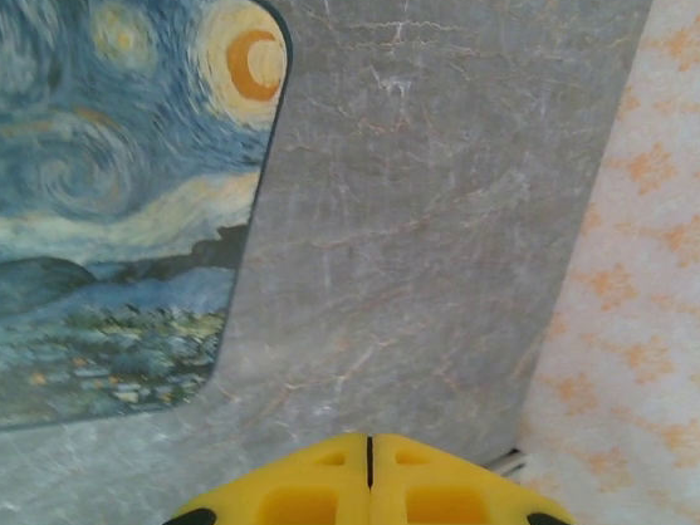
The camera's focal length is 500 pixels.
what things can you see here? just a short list starry night-style picture mat, grey marbled surface, orange-patterned white material, yellow gripper
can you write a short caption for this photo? a yellow gripper over a grey marbled surface, beside a flat item printed with a swirling night sky.
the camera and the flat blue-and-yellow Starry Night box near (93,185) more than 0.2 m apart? No.
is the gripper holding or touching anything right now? no, its yellow fingers are closed with nothing visible between them.
